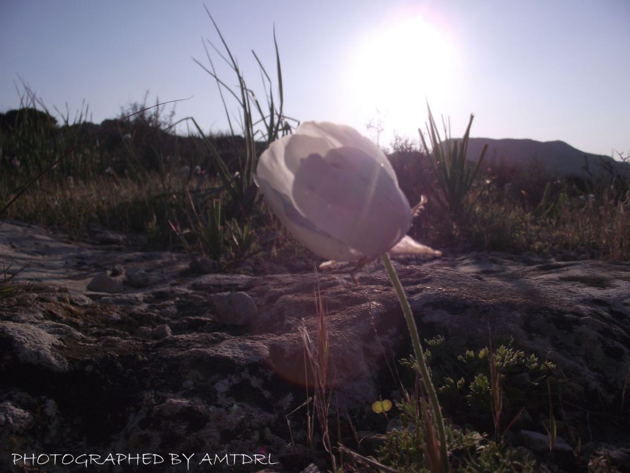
range to the pebble at (234,308) (millimeters) = 318
nearer of point (290,395) and the rock at (544,443) = rock at (544,443)
depth to point (240,359) (millimeters) = 254
viewer distance to point (115,388) (millimeters) = 231
true distance the rock at (544,443) to the pebble at (234,308) (millimeters) = 175
point (291,387) depth value (millimeters) = 248
real distance point (291,387) to point (115,388) (millimeters) = 74
